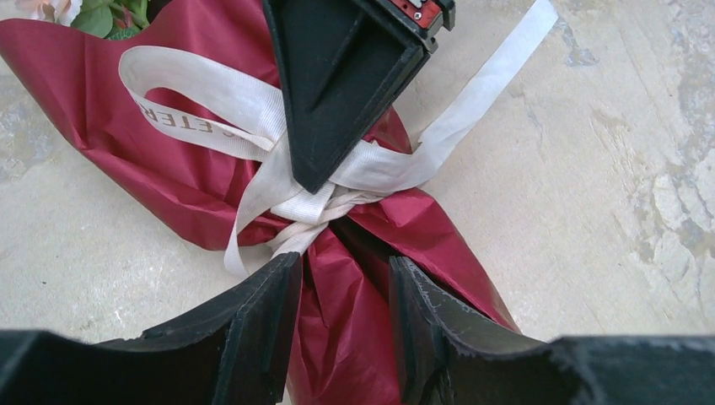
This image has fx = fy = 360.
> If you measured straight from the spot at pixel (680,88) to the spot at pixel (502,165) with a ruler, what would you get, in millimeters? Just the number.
200
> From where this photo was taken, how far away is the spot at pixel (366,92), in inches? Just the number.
5.5
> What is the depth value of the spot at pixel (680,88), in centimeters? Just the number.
32.0
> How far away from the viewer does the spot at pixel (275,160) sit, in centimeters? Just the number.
16.7
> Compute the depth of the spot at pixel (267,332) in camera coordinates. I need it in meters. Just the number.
0.106
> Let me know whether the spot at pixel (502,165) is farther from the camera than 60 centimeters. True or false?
False.
